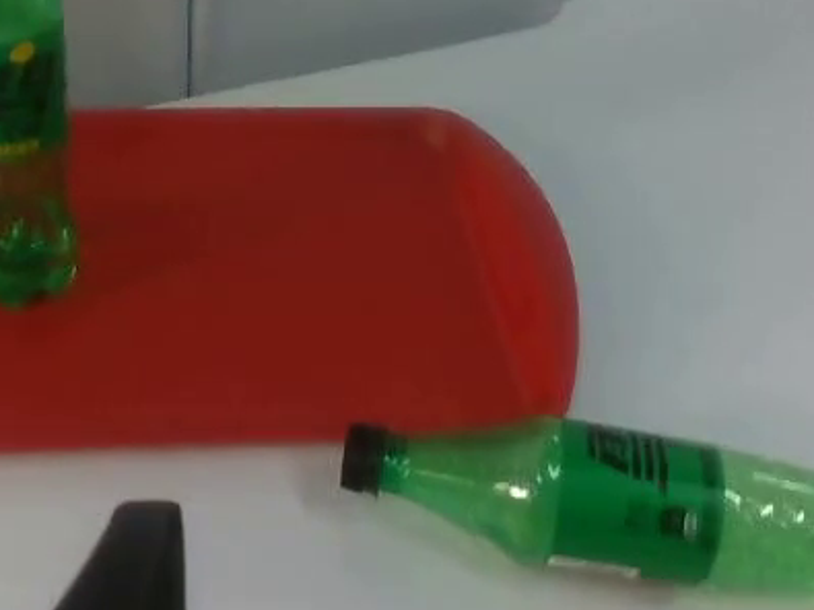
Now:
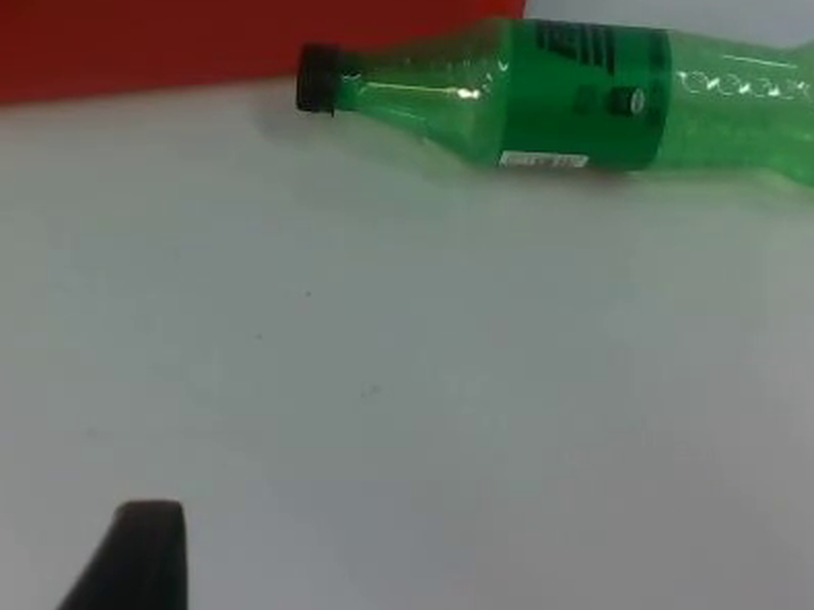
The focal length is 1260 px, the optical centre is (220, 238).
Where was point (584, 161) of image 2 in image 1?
[634, 573]
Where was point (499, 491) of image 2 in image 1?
out of view
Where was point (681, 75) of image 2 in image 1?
[734, 499]
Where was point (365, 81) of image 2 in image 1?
[412, 467]
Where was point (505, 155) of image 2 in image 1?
[554, 558]
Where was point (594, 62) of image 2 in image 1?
[646, 478]
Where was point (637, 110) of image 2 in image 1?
[690, 532]
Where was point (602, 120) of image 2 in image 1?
[654, 538]
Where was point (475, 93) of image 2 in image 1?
[524, 494]
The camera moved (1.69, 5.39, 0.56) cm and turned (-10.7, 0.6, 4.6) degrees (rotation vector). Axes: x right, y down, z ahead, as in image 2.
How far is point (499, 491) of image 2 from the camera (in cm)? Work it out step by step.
Same point in image 1: out of view, so can't triangulate
Depth by eye ≈ 43.4 cm
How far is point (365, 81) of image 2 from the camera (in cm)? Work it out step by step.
Same point in image 1: (412, 467)
Lens distortion: small
Corrected for the turn = (412, 467) rotated by (10.7, -0.6, -4.6) degrees = (404, 214)
Disparity in y = 214 - 81 = 133 px
Pixels from centre = 214 - 238 = -24 px
Depth = (focal length × move down - pixels from centre × move ahead) / disparity = (1260 × 5.39 - (-24) × 0.56) / 133 = (6791.4 - (-13.44)) / 133 = 6804.84 / 133 = 51.2 cm
